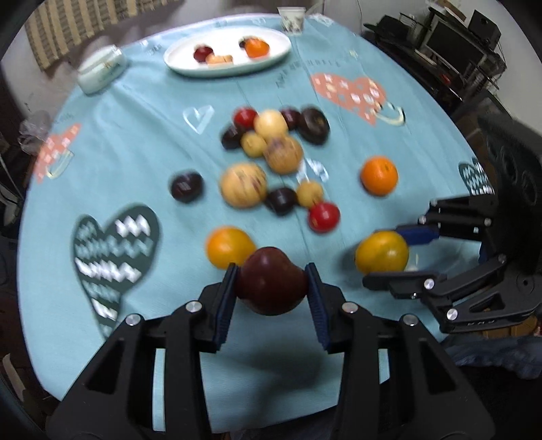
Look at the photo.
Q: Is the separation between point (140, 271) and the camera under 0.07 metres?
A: no
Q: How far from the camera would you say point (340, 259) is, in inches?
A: around 7.4 inches
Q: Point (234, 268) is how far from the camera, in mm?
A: around 112 millimetres
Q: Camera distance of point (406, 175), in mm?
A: around 234 millimetres
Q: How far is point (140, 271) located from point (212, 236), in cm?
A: around 8.7 centimetres
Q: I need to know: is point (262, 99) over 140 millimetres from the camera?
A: yes
